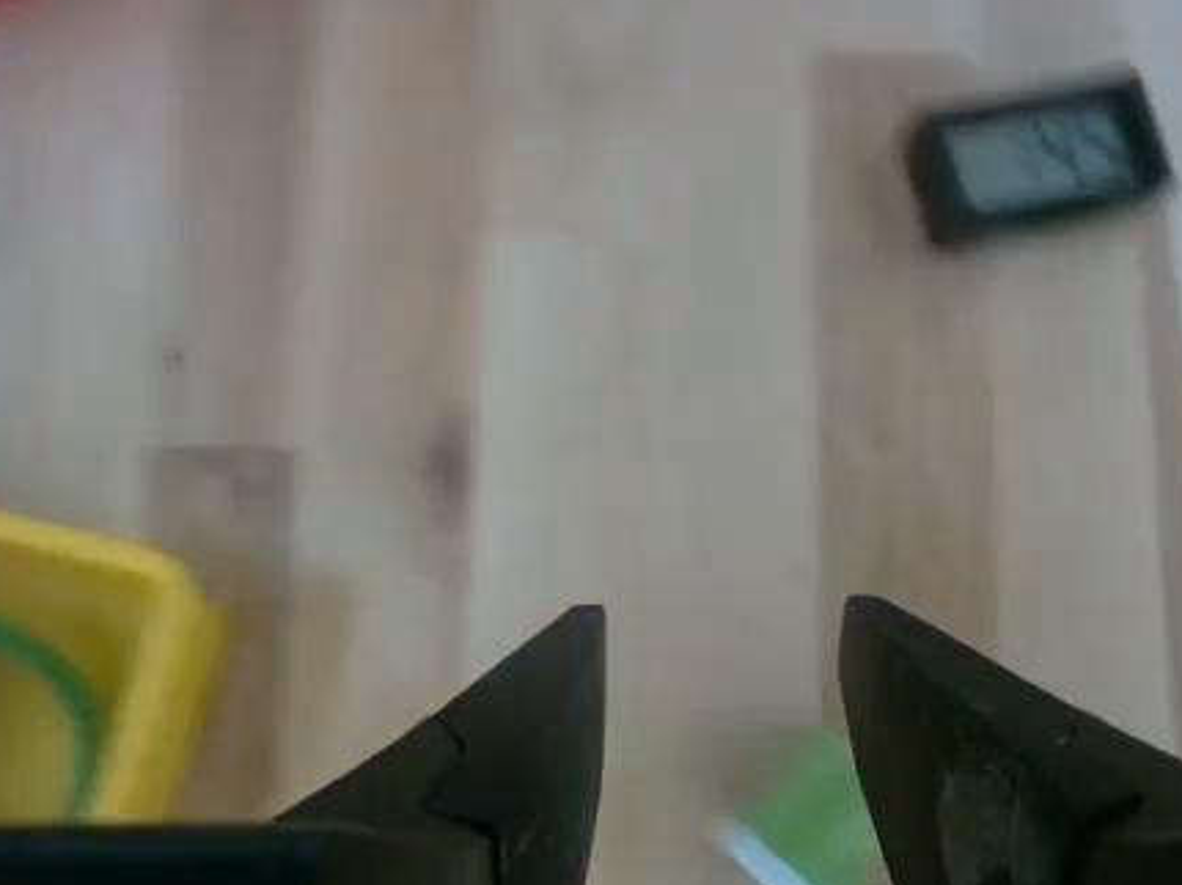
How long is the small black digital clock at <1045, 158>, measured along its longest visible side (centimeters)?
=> 6 cm.
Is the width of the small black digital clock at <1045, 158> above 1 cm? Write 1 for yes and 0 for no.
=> 1
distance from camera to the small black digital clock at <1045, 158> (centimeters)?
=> 23 cm.
